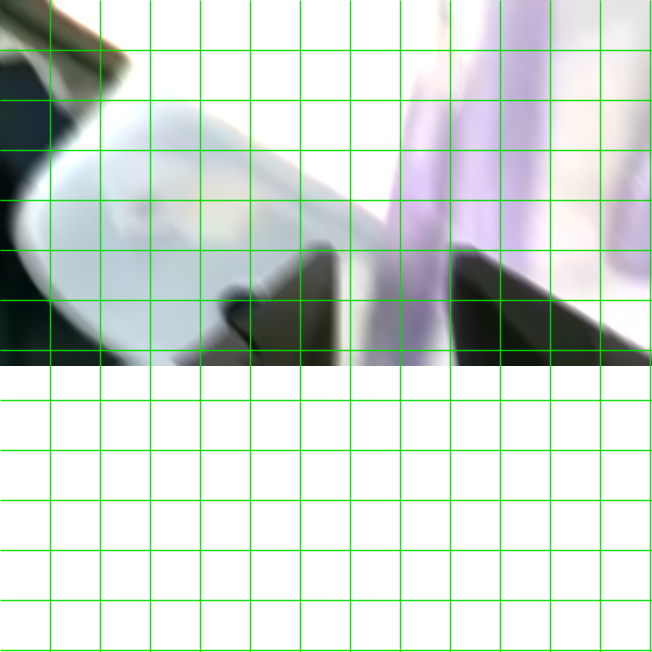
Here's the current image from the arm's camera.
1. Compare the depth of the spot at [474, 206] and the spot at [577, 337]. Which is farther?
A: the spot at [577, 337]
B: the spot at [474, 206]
B
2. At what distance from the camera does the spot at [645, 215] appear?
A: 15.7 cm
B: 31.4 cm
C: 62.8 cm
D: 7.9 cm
A
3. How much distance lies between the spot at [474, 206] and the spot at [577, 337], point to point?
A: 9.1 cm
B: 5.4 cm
A
